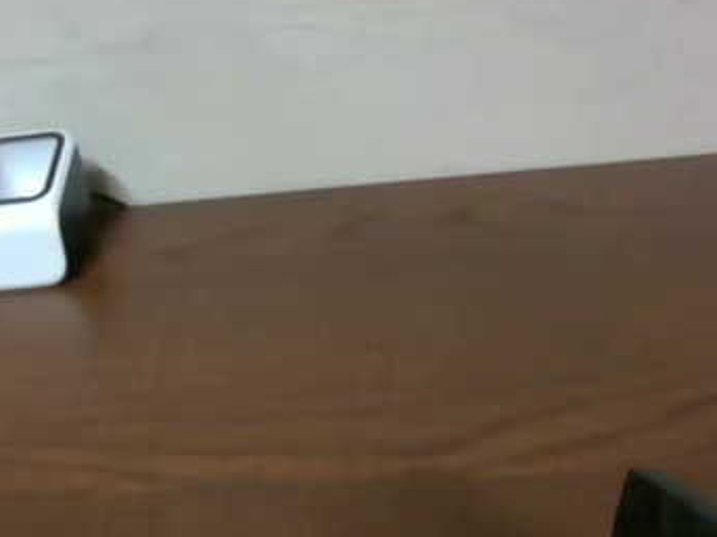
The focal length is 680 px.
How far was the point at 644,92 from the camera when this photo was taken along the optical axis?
566 mm

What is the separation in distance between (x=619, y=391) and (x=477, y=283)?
12.0 centimetres

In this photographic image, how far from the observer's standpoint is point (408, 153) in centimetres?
58.0

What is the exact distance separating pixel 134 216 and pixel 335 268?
0.206 meters

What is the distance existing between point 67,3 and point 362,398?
1.260ft

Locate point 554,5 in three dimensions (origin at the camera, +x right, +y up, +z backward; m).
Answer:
(0.141, 0.193, -0.530)

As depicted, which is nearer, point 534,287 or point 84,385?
point 84,385

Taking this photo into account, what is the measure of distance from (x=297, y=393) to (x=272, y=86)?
0.282 metres

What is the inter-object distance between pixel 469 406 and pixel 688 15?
36.5 centimetres

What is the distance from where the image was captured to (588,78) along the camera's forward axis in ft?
1.829

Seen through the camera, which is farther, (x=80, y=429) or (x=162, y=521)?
(x=80, y=429)

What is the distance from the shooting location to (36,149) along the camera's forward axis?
497mm

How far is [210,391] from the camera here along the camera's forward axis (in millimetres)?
371

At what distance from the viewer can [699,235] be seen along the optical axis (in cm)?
48.6

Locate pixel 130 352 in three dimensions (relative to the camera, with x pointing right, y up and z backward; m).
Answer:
(-0.142, -0.052, -0.407)

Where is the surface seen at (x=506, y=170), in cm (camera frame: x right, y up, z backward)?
(12.0, 8.1, -59.2)

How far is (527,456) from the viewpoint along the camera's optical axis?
323 millimetres

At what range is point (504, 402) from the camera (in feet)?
1.165

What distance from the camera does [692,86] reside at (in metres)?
0.565

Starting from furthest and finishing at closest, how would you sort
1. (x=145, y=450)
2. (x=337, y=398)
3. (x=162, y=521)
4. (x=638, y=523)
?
1. (x=337, y=398)
2. (x=145, y=450)
3. (x=162, y=521)
4. (x=638, y=523)

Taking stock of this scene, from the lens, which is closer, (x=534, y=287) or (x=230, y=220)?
(x=534, y=287)

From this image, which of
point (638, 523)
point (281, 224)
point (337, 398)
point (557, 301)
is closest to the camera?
point (638, 523)

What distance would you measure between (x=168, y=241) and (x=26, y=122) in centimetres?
16.8
